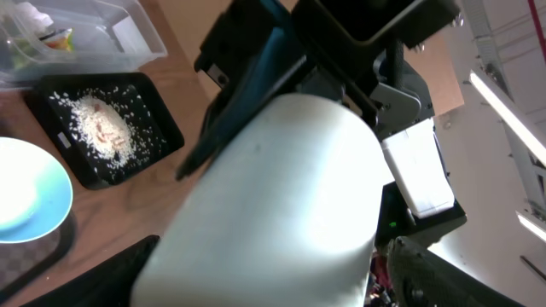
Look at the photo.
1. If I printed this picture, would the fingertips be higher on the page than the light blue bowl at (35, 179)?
No.
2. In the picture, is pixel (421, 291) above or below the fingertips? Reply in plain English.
In the picture, pixel (421, 291) is below the fingertips.
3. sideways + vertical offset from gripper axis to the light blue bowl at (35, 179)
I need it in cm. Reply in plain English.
It's 30 cm to the left and 11 cm down in the gripper's frame.
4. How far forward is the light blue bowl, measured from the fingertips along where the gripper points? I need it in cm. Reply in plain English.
About 22 cm, forward only.
